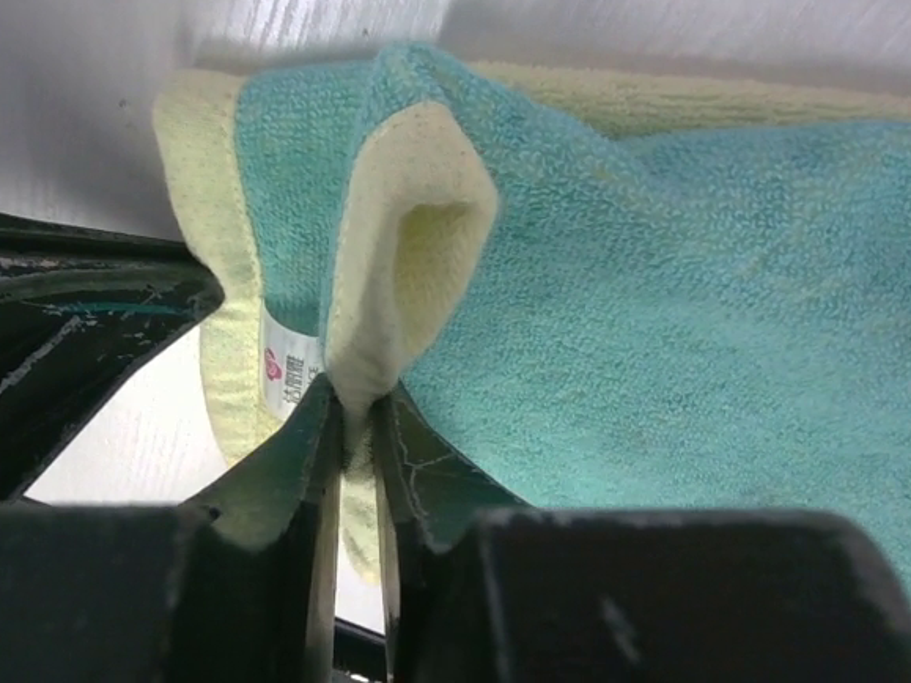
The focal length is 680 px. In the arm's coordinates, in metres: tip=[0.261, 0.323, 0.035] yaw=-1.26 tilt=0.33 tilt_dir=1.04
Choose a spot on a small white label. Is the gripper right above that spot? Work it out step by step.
Small white label: at (287, 370)
Going straight down, the gripper lands at: (355, 384)
Gap right in the picture ≈ -0.019 m
Gap up in the picture ≈ -0.007 m (as if seen from straight overhead; perspective puts the point's pixel above the landing spot)
Picture right, in the arm's axes = (cos(yaw), sin(yaw)) = (cos(-1.26), sin(-1.26)) = (0.306, -0.952)
Picture up, in the arm's axes = (-sin(yaw), cos(yaw)) = (0.952, 0.306)
Move = gap right · picture right + gap up · picture up = -0.019 · (0.306, -0.952) + (-0.007) · (0.952, 0.306) = (-0.012, 0.016) m
Target = tip + move = (0.261, 0.323) + (-0.012, 0.016) = (0.249, 0.339) m
Length of the move = √((-0.012)² + 0.016²) = 0.02000 m
Lined up (within 0.02 m)? 0.02000 ≥ 0.02, so no
